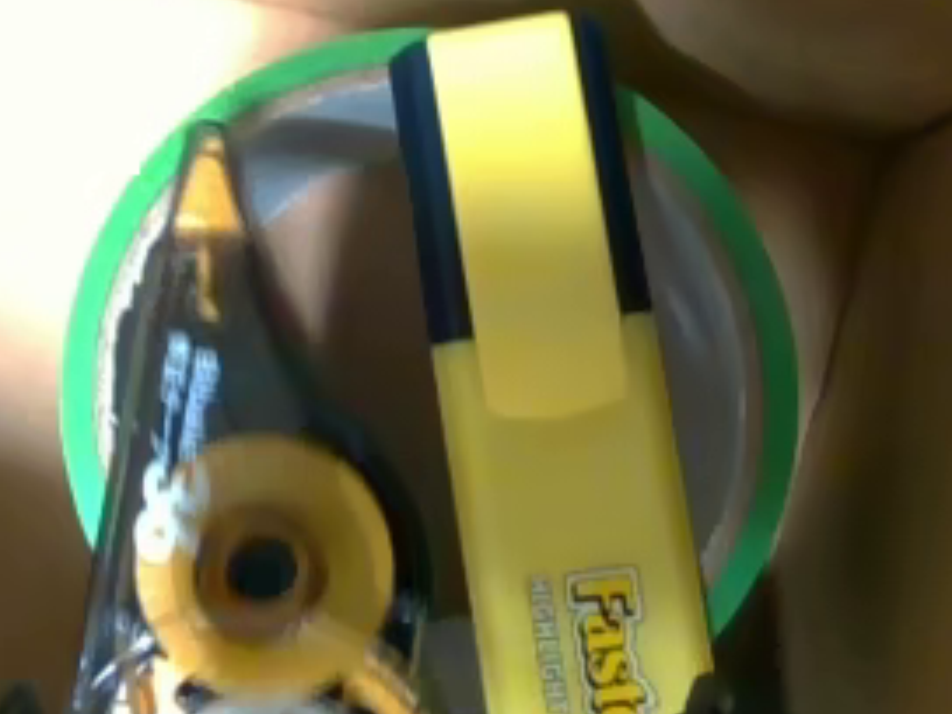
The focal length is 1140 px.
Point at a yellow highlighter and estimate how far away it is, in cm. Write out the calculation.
Location: (593, 638)
Edges: (461, 522), (679, 488)
Apparent size = √((679 − 461)² + (522 − 488)²) = 221 px
Actual size ≈ 2.3 cm
Distance from the camera = focal length × actual size ÷ apparent size = 1140 × 2.3 ÷ 221 = 11.9 cm
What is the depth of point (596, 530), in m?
0.12
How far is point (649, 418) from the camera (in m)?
0.12
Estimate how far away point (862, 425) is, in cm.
16.3
